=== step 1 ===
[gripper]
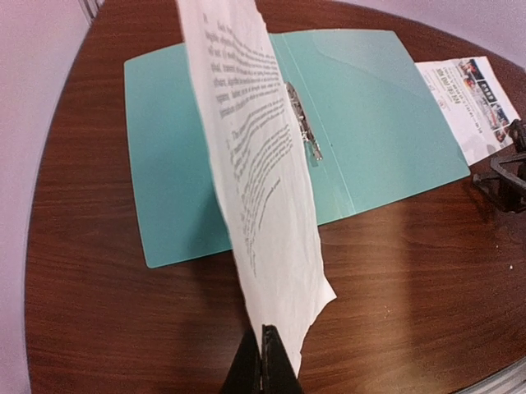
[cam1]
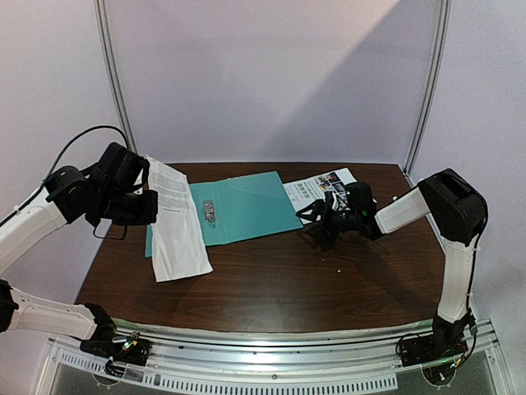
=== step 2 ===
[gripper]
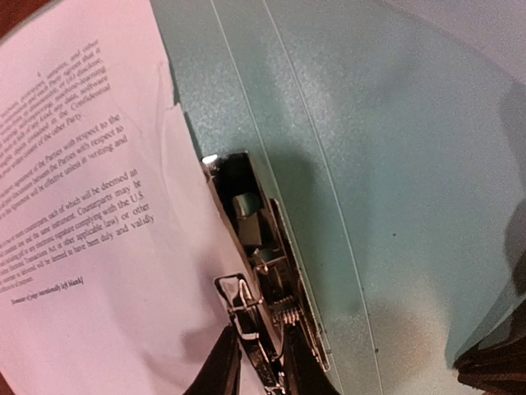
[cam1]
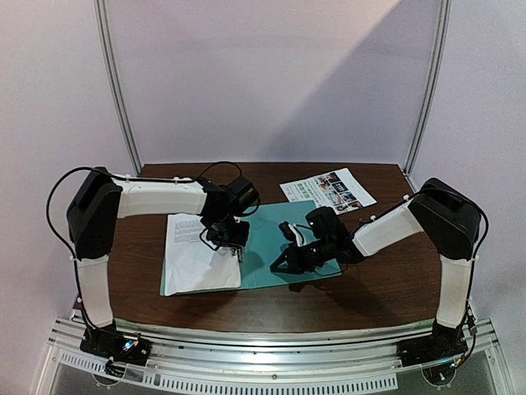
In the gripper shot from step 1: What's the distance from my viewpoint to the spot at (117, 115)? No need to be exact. The camera is 339 millimeters from the spot at (117, 115).
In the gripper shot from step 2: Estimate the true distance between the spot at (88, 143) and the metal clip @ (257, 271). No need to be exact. Best guess: 85 millimeters.
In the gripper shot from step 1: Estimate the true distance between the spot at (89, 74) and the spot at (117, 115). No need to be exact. It's about 109 millimeters.
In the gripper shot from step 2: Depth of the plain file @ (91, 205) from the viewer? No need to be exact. 102 millimeters, roughly.
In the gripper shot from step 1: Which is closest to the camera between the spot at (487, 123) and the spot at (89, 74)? That's the spot at (89, 74).
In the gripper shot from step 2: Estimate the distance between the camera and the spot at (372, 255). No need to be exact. It's 109 millimeters away.
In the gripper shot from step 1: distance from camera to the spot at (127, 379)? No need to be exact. 248 millimeters from the camera.
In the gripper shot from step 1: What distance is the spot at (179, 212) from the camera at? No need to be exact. Maybe 310 millimeters.
